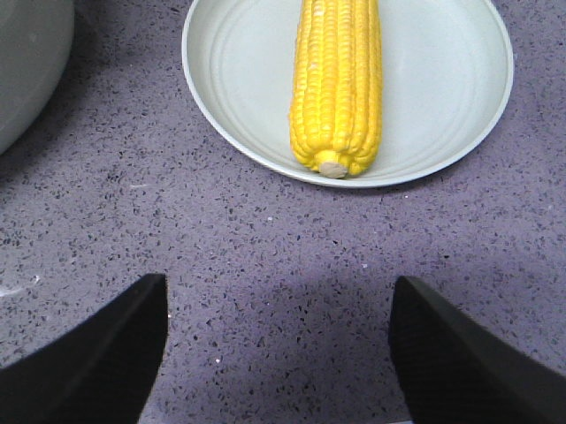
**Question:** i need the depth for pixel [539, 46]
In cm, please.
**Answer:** 30.0 centimeters

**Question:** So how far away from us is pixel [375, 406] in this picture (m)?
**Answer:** 0.203 meters

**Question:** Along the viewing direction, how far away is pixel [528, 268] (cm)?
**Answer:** 23.2 centimeters

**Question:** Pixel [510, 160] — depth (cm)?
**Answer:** 26.0 centimeters

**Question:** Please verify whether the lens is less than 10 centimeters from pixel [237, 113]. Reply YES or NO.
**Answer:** NO

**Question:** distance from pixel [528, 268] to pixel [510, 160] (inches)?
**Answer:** 2.6 inches

